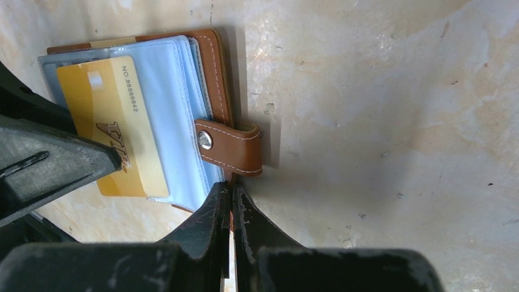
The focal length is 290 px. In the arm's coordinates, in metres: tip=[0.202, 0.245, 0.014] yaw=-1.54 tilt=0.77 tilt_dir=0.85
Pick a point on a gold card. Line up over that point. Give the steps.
Gold card: pixel (100, 84)
Where the gripper would land: (236, 184)
Error right in the picture ≈ -0.078 m
Error up in the picture ≈ 0.047 m
Picture right, in the arm's axes = (cos(yaw), sin(yaw)) = (cos(-1.54), sin(-1.54)) = (0.031, -1.000)
Picture up, in the arm's axes = (-sin(yaw), cos(yaw)) = (1.000, 0.031)
Move = error right * picture right + error up * picture up = -0.078 * (0.031, -1.000) + 0.047 * (1.000, 0.031) = (0.045, 0.079) m
Target = tip + move = (0.202, 0.245) + (0.045, 0.079) = (0.247, 0.324) m
Length of the move = sqrt(0.045^2 + 0.079^2) = 0.091 m
Lined up before the move (within 0.02 m)? 0.091 >= 0.02, so no
